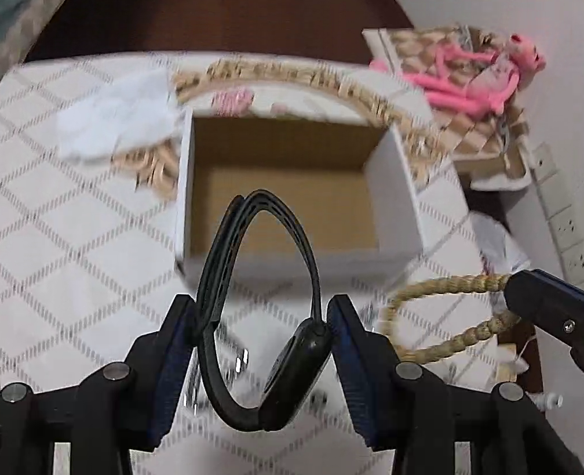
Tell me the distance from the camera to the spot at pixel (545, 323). ~0.122 m.
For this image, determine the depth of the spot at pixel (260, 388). ~0.261 m.
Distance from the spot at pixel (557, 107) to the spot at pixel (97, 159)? ~0.924 m.
